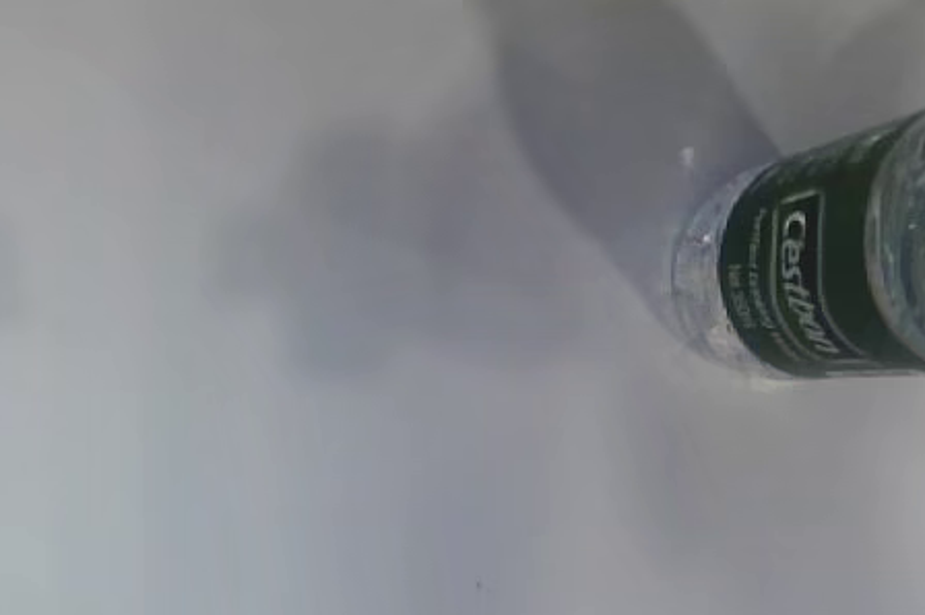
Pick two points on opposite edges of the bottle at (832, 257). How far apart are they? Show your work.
True size ≈ 5.5 cm
Edge pixels: (829, 146), (836, 377)
Size in pixels = √((836 − 829)² + (377 − 146)²) = 231 px
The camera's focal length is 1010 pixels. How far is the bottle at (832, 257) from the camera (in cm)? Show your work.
Distance from the camera = focal length × true size / size in pixels = 1010 × 5.5 / 231 = 24.0 cm
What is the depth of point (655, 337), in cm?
29.4
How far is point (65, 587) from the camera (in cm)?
26.3
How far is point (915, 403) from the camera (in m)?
0.314
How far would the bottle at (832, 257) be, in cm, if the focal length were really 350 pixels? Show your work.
Distance from the camera = focal length × true size / size in pixels = 350 × 5.5 / 231 = 8.3 cm
